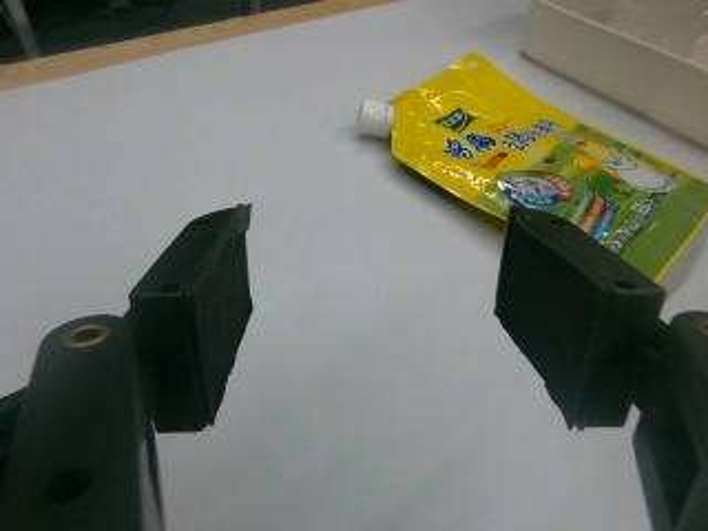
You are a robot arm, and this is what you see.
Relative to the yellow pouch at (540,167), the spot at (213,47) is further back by 9.2 centimeters.
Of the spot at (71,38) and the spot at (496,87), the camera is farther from the spot at (71,38).
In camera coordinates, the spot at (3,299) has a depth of 20.4 centimeters.
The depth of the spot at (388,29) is 44.3 centimeters.
